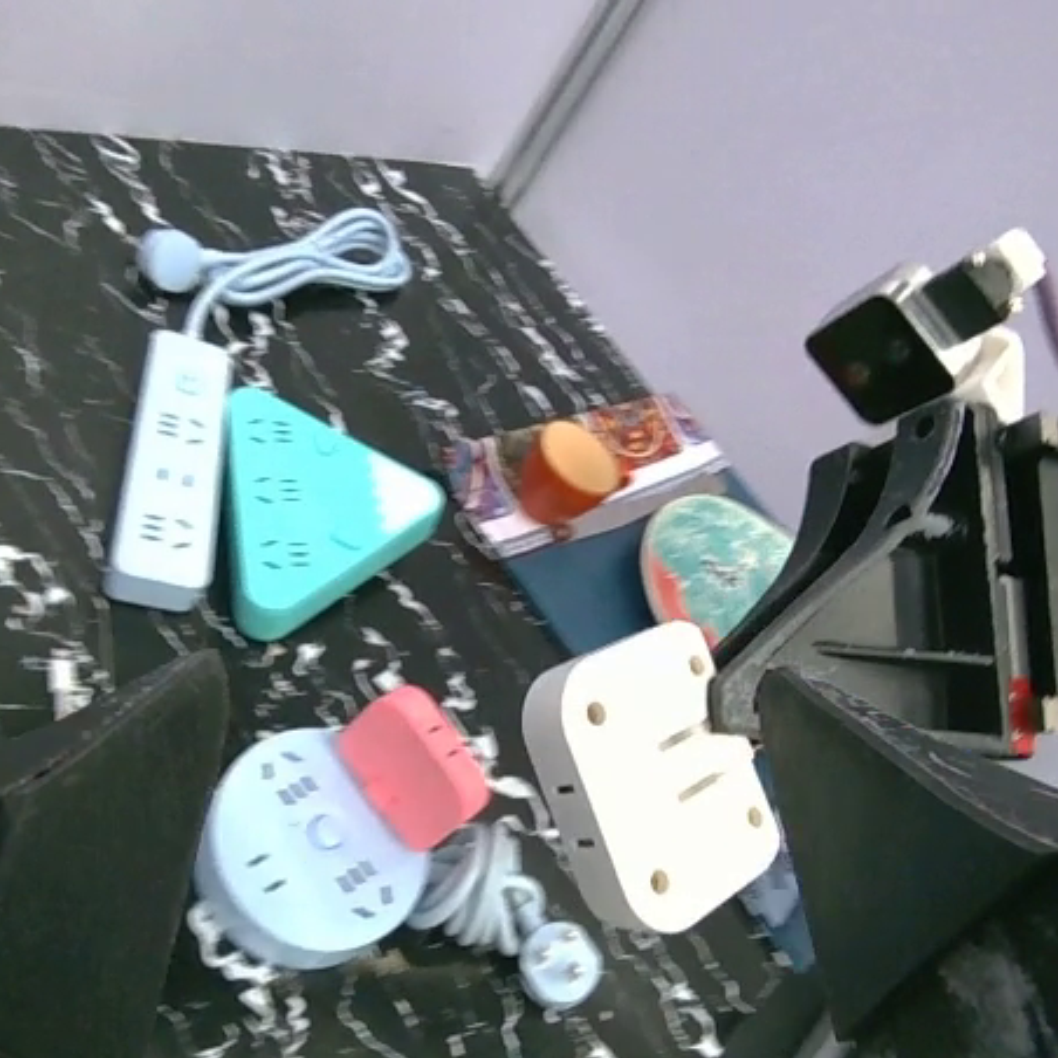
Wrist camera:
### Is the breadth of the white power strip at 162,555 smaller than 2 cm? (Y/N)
N

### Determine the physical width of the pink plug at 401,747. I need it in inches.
2.5 in

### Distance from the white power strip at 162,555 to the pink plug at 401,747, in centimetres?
15.2 cm

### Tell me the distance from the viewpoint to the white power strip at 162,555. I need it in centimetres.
43.7 cm

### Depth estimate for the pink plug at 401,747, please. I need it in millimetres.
392 mm

